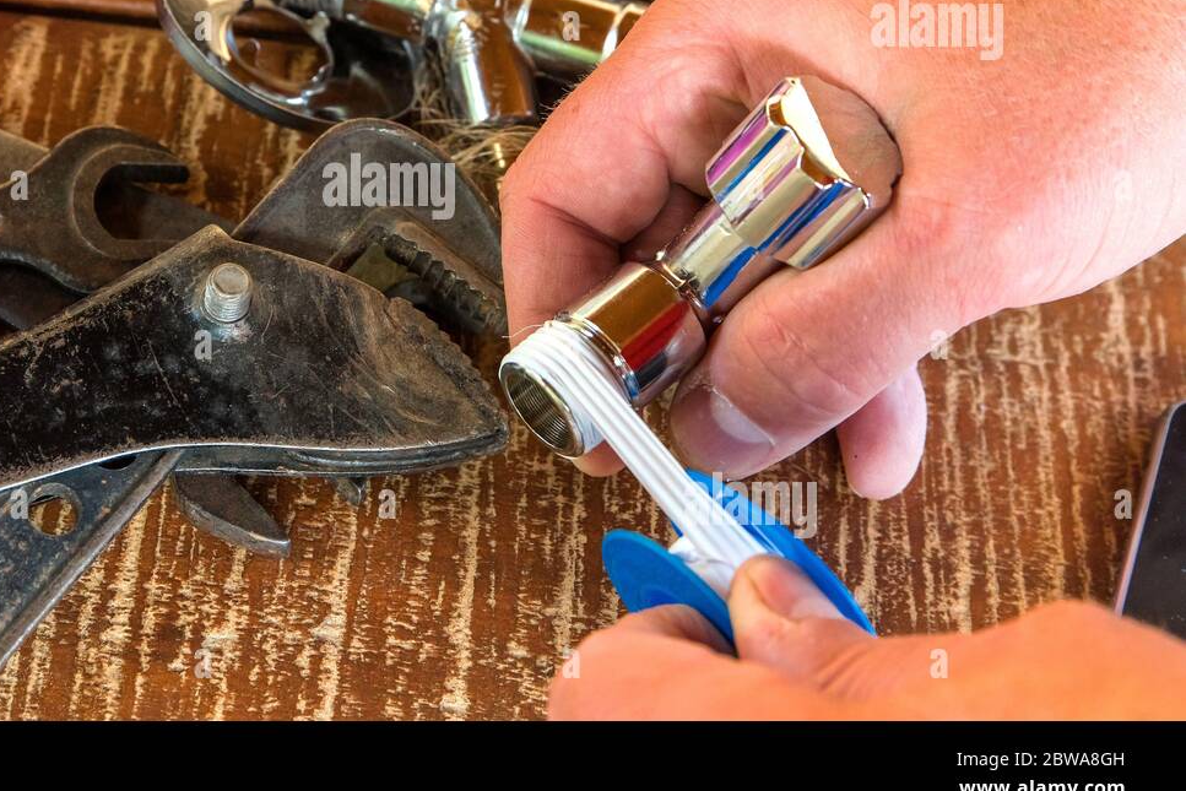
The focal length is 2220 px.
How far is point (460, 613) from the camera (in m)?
0.485
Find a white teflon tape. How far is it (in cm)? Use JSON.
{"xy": [639, 449], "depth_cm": 42.9}
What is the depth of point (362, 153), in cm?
50.3
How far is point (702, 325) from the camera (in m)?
0.452
